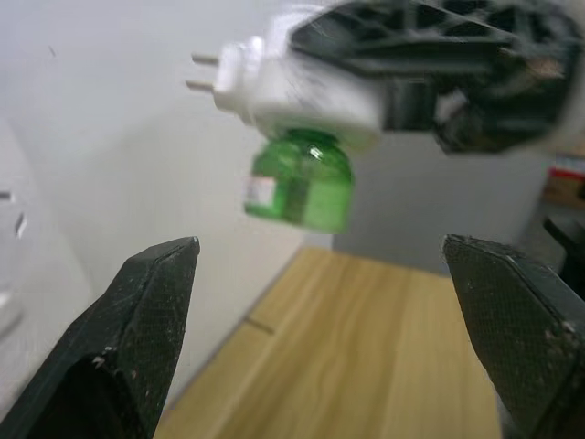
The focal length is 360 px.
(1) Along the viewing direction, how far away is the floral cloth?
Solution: This image doesn't seem to have a floral cloth in it.
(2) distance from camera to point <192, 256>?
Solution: 9.8 centimetres
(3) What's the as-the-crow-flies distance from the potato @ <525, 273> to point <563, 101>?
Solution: I can't spot any potato.
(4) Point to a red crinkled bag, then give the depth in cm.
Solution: This image doesn't seem to have a red crinkled bag in it.
